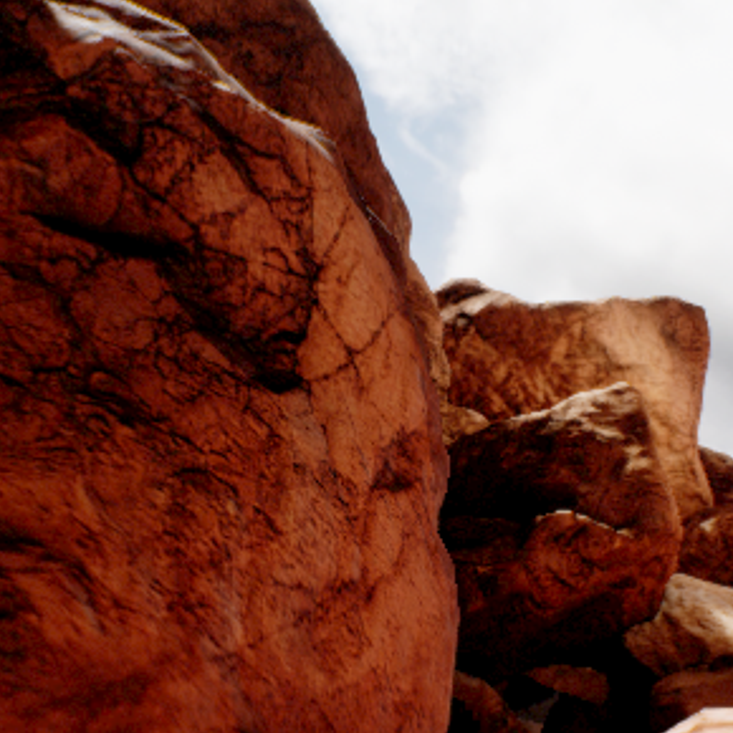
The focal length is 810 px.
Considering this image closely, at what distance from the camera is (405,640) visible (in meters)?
13.5

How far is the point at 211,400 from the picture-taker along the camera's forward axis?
11.0m

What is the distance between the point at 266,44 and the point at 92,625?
32.2 m

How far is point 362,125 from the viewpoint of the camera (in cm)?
3541

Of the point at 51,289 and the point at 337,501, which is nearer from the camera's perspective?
the point at 51,289

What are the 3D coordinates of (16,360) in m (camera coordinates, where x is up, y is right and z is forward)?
(0.02, -3.92, 9.19)

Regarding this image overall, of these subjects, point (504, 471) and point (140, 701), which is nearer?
point (140, 701)

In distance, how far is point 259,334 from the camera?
45.0 feet

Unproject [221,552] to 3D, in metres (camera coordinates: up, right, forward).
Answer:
(-2.25, -1.73, 9.47)

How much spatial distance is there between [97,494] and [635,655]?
101 feet

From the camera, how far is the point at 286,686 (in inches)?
384

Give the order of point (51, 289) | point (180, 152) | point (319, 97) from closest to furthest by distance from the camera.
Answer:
point (51, 289) → point (180, 152) → point (319, 97)

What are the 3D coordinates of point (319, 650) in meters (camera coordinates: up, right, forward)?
(-4.06, -0.66, 11.06)

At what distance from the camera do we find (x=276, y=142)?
51.3ft

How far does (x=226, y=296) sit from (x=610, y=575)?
74.1 feet

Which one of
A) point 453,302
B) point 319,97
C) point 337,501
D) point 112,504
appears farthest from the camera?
point 453,302

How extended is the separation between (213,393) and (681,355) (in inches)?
1846

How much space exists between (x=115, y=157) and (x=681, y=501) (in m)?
42.2

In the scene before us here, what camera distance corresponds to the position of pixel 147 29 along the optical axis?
16.7 m

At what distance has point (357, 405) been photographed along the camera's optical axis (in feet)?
49.3

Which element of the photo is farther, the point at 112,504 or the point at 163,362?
the point at 163,362

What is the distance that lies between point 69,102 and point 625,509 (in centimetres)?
2454

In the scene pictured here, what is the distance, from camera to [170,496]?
30.0 feet
